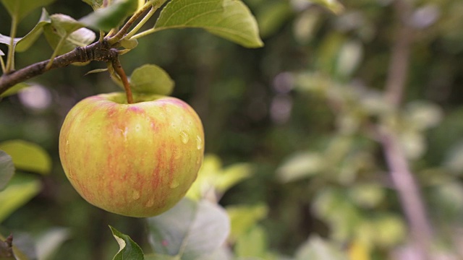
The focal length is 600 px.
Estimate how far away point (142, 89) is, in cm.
35.6
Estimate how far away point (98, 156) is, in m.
0.297
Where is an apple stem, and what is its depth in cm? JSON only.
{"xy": [123, 79], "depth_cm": 31.4}
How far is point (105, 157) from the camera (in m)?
0.296
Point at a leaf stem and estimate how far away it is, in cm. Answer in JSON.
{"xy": [11, 45], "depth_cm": 30.0}
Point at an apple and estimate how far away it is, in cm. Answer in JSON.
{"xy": [132, 152], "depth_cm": 29.8}
